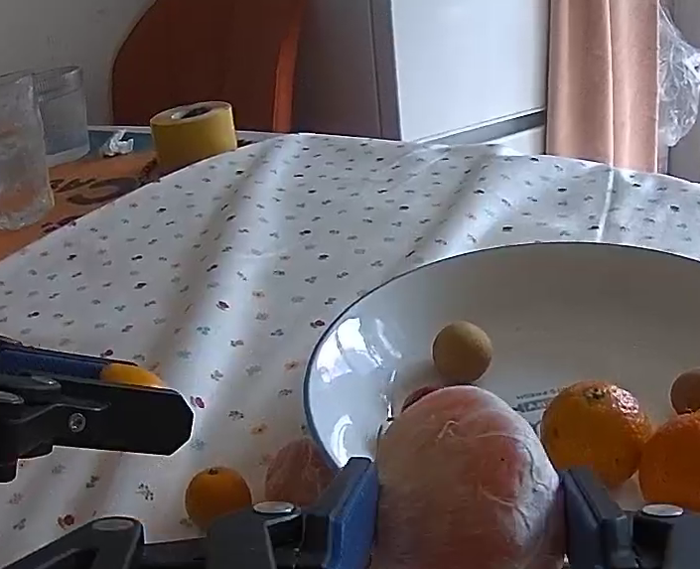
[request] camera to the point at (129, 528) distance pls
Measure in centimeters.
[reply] I'd estimate 9.1 cm.
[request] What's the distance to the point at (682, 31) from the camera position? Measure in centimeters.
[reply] The camera is 150.4 cm from the point at (682, 31).
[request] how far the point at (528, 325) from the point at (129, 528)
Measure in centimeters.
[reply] roughly 27.9 cm
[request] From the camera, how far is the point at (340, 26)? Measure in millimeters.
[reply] About 1204 mm from the camera.
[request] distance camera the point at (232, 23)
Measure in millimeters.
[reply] The point at (232, 23) sits about 1315 mm away.
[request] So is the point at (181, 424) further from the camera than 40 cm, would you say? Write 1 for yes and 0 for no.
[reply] 0
